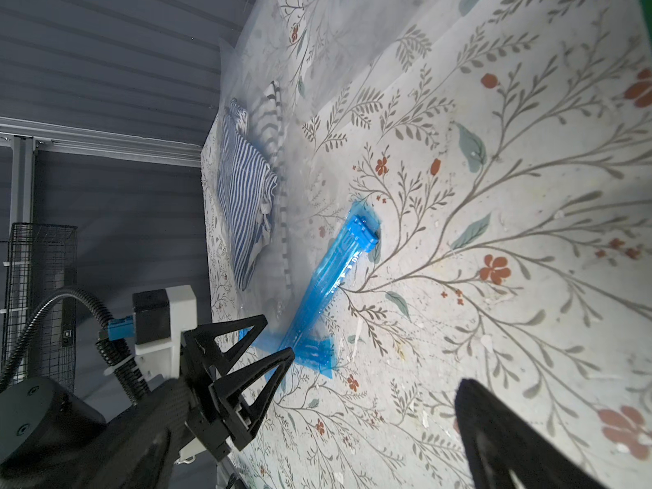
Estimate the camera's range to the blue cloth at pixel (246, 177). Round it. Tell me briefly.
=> It's about 46 cm away.
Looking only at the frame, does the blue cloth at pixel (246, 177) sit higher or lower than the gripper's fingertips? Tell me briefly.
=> The blue cloth at pixel (246, 177) is higher in the frame.
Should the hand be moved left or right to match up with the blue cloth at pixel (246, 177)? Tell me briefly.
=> Confirmed: left.
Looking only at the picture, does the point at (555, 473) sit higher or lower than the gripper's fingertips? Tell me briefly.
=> The point at (555, 473) is lower in the picture.
